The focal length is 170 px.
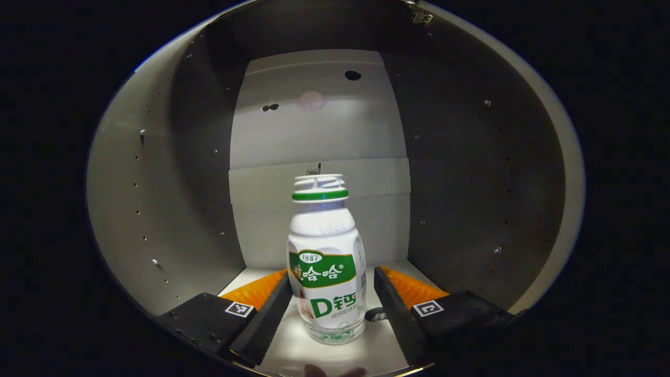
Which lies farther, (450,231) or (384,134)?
(384,134)

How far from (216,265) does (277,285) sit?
0.207 meters

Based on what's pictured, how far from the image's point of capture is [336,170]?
293mm

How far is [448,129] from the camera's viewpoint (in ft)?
0.560

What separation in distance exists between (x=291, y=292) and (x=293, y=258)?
5.3cm

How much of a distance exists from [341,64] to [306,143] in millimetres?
267

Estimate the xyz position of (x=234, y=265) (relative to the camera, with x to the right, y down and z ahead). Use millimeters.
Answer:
(-206, 174, 267)

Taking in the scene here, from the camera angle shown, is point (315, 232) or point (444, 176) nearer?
point (315, 232)

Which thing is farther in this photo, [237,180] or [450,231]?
[237,180]

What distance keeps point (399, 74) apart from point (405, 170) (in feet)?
0.784

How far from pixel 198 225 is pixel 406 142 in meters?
0.408

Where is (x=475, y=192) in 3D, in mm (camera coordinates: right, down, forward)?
(158, 3, 139)

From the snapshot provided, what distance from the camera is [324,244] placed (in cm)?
9.8

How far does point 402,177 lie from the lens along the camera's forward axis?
0.984 ft

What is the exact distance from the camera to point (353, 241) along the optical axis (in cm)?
10.6

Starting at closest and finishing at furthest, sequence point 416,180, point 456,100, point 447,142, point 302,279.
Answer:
point 302,279, point 456,100, point 447,142, point 416,180

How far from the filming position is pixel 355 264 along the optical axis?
10.3cm

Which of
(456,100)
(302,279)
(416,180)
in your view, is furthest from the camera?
(416,180)

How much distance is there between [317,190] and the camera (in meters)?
0.107

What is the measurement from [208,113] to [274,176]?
0.195 metres

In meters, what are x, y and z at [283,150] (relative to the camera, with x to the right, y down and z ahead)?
(-0.096, -0.086, 0.297)

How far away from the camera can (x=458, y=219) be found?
0.556ft

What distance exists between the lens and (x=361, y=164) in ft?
0.975
